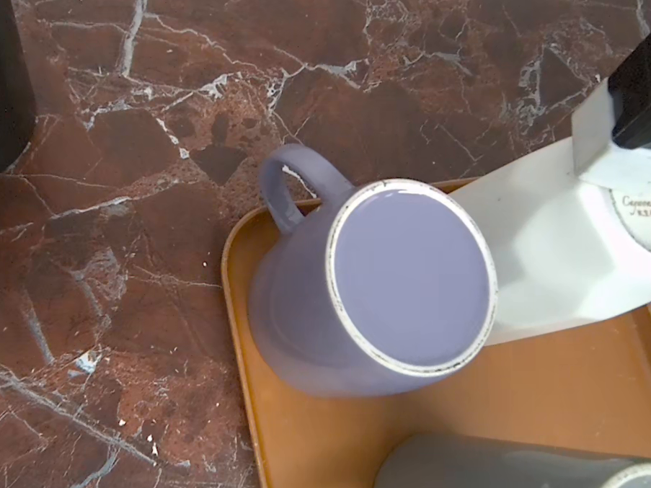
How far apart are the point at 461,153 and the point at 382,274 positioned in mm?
180

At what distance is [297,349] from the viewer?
0.22m

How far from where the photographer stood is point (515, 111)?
0.38 meters

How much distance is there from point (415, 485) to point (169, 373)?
126 millimetres

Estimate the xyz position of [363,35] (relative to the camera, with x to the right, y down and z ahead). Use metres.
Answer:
(0.021, -0.130, 0.346)

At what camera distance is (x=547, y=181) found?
9.24 inches

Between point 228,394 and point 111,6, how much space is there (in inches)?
8.77

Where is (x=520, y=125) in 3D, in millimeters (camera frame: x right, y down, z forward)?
(128, -75, 380)

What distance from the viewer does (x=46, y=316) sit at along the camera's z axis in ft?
0.71

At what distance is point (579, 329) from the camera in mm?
346

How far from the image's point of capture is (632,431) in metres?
0.34

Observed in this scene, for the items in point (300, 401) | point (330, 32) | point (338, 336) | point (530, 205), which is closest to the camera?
point (338, 336)

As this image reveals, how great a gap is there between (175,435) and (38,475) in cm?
6.6

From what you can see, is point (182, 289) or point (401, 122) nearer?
point (182, 289)

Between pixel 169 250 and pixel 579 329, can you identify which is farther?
pixel 579 329

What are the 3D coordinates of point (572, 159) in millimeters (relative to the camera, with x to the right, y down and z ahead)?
(97, -32, 231)

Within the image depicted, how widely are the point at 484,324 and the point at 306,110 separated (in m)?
0.17

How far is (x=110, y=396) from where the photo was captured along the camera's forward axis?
22.0 centimetres

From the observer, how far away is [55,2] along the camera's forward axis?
261 millimetres

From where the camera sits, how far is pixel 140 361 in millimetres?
230

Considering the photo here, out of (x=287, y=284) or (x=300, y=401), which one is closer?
(x=287, y=284)

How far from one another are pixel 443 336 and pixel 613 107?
0.307 feet

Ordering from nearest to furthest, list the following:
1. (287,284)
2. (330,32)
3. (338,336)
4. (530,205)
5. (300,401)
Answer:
(338,336) < (287,284) < (530,205) < (300,401) < (330,32)
